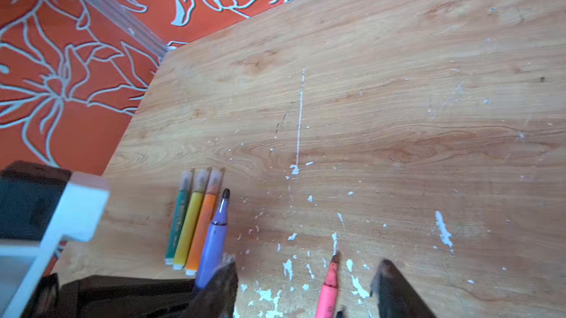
Query: Suppose an object were set at the exact midpoint of the pink-red pen at x=326, y=296 and the green pen at x=177, y=224. Would it show up right of the pink-red pen at x=326, y=296 in the image?
Result: no
Query: If the green pen at x=177, y=224 and the pink-red pen at x=326, y=296 were packed in a box in reverse order from how the photo shows them, which side would the pink-red pen at x=326, y=296 be on, right or left?
Result: left
Query: To bring the camera into contact with one of the pink-red pen at x=326, y=296 or the green pen at x=177, y=224, which needs more travel?
Result: the green pen
Query: With depth measured from the camera, does `depth(the green pen at x=177, y=224) > depth(the pink-red pen at x=326, y=296)` hold?
Result: yes
